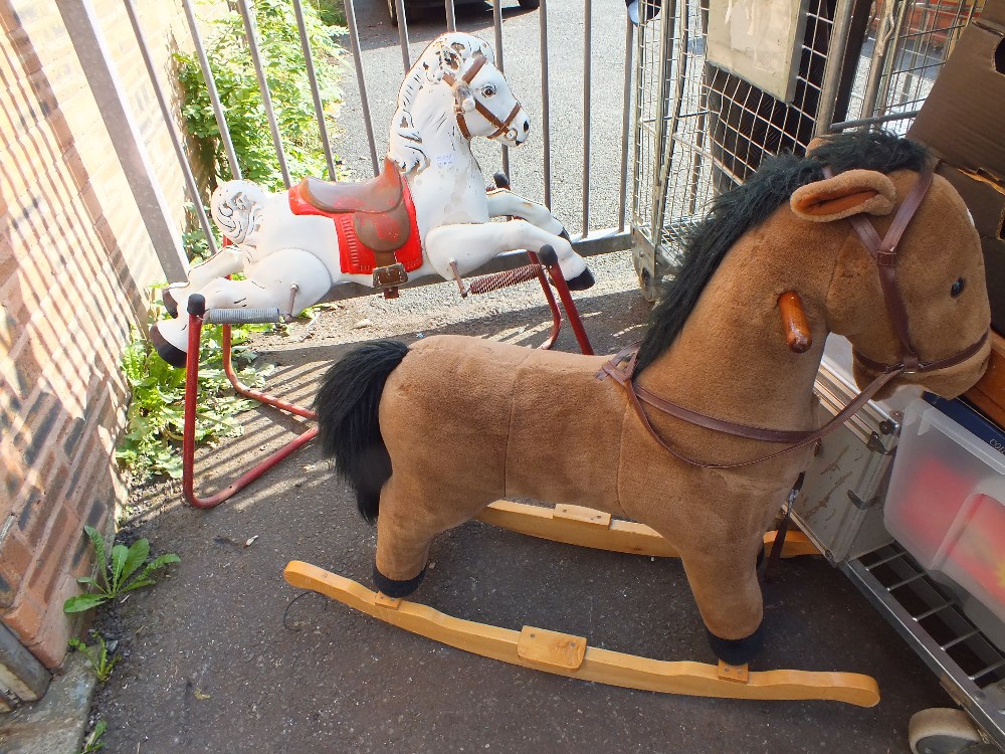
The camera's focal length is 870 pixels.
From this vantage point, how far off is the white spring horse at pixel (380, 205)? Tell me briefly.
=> Close to 1.5 m.
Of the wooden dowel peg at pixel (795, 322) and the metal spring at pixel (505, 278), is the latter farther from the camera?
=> yes
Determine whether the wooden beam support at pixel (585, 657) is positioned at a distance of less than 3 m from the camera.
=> yes
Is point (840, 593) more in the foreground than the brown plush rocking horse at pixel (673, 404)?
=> no
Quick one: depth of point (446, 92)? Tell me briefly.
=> About 1.4 m from the camera.
